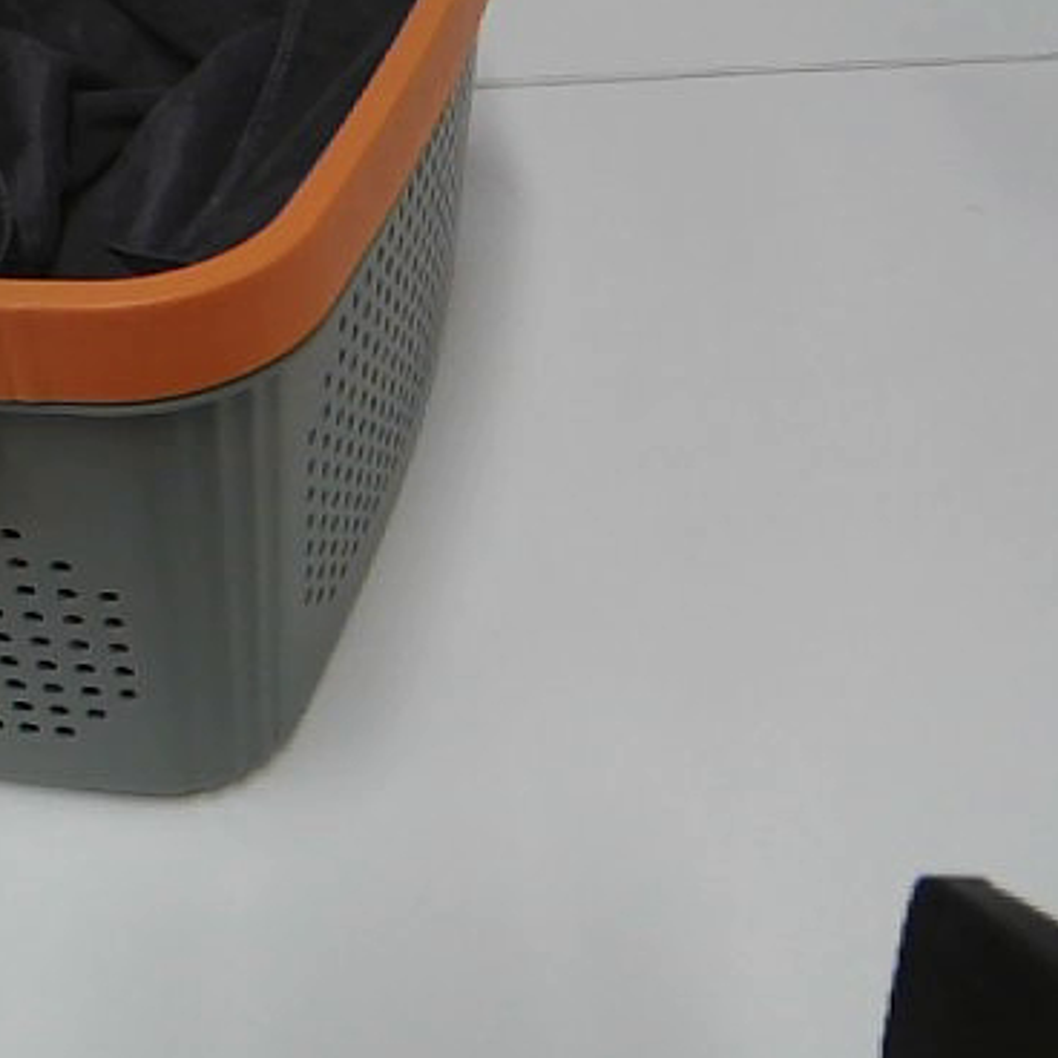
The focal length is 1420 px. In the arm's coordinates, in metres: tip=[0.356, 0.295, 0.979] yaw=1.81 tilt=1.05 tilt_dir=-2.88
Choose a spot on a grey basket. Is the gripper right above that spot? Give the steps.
Grey basket: pixel (113, 616)
Spot straight below the gripper: below the image
Offset right in the image ≈ -0.057 m
Offset up in the image ≈ 0.169 m
Image right, in the arm's axes = (cos(yaw), sin(yaw)) = (cos(1.81), sin(1.81)) = (-0.237, 0.972)
Image up, in the arm's axes = (-sin(yaw), cos(yaw)) = (-0.972, -0.237)
Move = offset right · image right + offset up · image up = -0.057 · (-0.237, 0.972) + 0.169 · (-0.972, -0.237) = (-0.151, -0.095) m
New position = tip + move = (0.356, 0.295) + (-0.151, -0.095) = (0.205, 0.200) m
Distance to move = √((-0.151)² + (-0.095)²) = 0.178 m
Lined up (within 0.02 m)? 0.178 ≥ 0.02, so no
